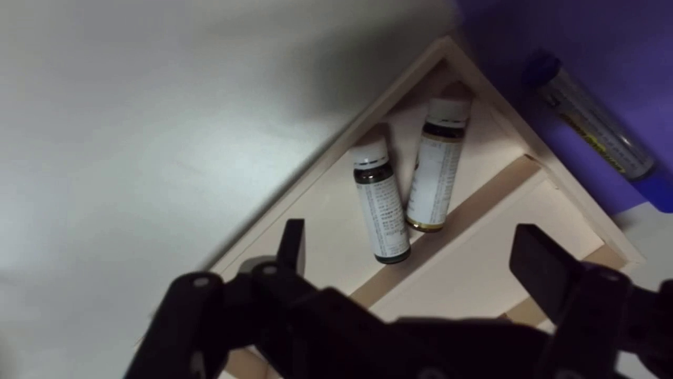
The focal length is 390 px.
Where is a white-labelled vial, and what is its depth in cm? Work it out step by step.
Pixel: (386, 216)
Endpoints: (366, 145), (395, 262)
Span in pixels = √((395 − 366)² + (262 − 145)²) = 121 px
Physical span ≈ 7.3 cm
Depth = focal length × physical span ÷ span in pixels = 390 × 7.3 ÷ 121 = 23.5 cm
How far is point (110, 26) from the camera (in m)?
0.214
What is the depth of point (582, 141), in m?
0.228
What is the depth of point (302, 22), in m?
0.212
